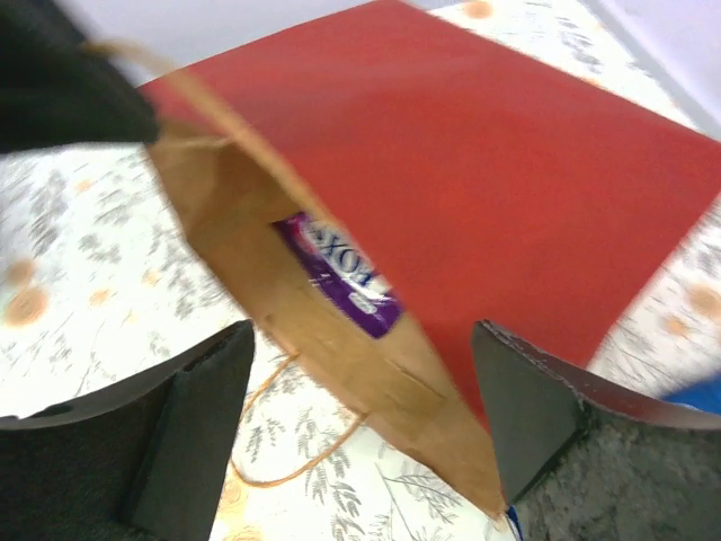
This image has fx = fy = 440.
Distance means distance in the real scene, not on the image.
### How much distance lies between the spot at pixel (403, 82) and the spot at pixel (19, 160), point to point? No need to be exact.
0.44m.

### Looking at this photo, what's the depth of the purple packet at (344, 276)? No need to be exact.
0.37m.

### I'm checking: the spot at pixel (403, 82) further than 0.7m from the camera?
Nope.

### Depth to the spot at pixel (79, 67), please. No need to be exact.
0.13m.

### Nearer to camera: the spot at pixel (19, 160), or the spot at pixel (341, 491)?
The spot at pixel (341, 491).

### From this vantage point, how far off is the spot at pixel (156, 328)? No need to be exact.
0.38m.

